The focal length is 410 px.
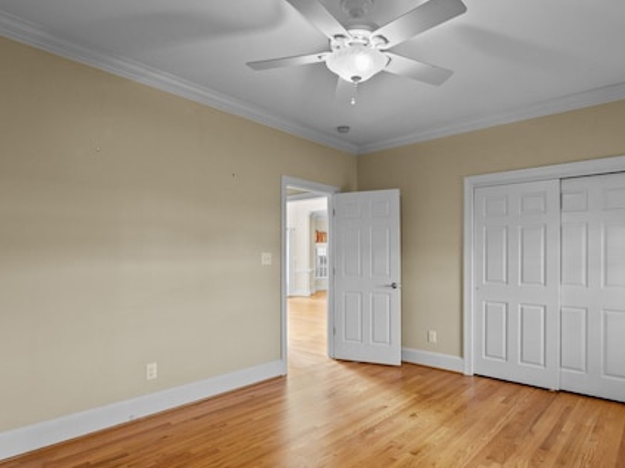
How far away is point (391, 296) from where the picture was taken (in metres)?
4.68

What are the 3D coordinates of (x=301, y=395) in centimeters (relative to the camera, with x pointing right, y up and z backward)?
(-9, -148, -368)

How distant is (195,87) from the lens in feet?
12.1

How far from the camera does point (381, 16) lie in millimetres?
2539

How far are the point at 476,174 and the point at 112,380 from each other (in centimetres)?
384

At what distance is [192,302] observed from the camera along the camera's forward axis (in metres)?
3.62

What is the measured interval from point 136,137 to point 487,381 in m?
3.90

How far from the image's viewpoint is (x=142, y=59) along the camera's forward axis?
10.7 ft

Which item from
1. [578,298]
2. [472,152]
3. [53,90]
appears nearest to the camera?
[53,90]

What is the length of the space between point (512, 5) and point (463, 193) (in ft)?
7.27

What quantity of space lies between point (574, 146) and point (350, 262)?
102 inches

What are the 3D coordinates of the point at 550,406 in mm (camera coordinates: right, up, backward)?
(2006, -1460, -3250)

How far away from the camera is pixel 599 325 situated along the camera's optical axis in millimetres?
3449

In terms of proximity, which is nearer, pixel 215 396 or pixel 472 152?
pixel 215 396

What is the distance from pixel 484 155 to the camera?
4.25 m

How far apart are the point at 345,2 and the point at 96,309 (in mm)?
2631

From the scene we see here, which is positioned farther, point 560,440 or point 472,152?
point 472,152

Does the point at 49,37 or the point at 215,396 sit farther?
the point at 215,396

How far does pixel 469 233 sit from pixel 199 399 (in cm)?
310

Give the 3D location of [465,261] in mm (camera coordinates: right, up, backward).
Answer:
(1638, -301, -4301)

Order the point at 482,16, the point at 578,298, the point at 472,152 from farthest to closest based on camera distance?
the point at 472,152 → the point at 578,298 → the point at 482,16

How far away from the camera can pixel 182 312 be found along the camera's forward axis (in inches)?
140

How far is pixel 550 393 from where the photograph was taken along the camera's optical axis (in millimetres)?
3567
